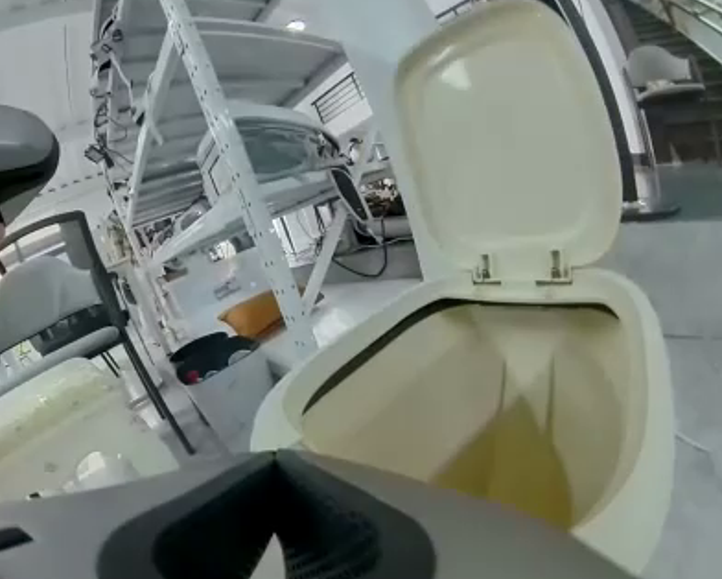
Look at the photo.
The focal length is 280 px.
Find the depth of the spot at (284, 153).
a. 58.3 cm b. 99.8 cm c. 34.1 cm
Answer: a
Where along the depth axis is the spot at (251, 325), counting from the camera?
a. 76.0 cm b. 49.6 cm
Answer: a
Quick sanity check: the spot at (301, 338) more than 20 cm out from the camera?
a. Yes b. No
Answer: a
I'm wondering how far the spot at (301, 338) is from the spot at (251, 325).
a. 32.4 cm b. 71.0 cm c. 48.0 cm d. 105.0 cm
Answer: a
